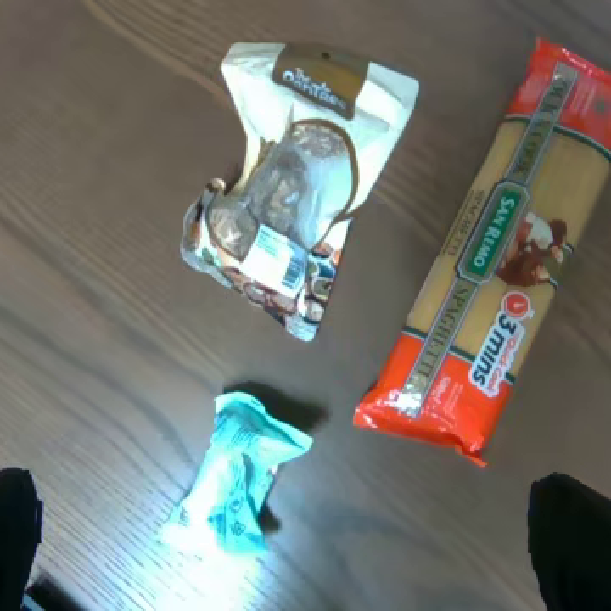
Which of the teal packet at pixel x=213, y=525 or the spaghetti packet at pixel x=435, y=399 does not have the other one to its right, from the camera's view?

the spaghetti packet

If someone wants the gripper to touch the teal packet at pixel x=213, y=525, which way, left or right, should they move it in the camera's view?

left

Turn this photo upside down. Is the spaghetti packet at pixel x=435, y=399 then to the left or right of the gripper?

left

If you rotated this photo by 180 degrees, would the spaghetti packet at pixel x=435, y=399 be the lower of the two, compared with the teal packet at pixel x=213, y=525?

yes

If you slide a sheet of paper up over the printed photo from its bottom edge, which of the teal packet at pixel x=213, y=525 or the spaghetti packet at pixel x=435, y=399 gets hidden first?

the teal packet

